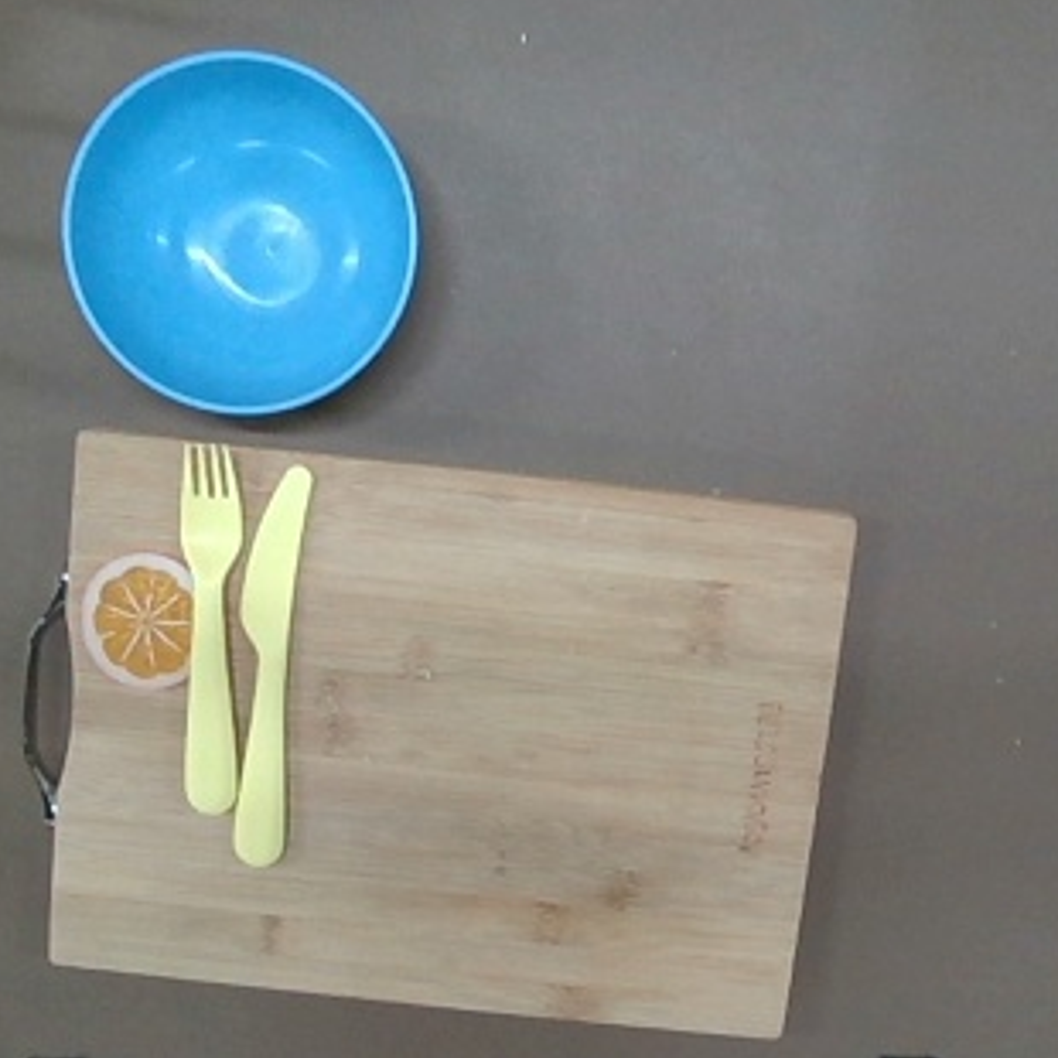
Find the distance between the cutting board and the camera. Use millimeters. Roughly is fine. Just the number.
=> 570
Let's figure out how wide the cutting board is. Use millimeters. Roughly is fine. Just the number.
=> 322
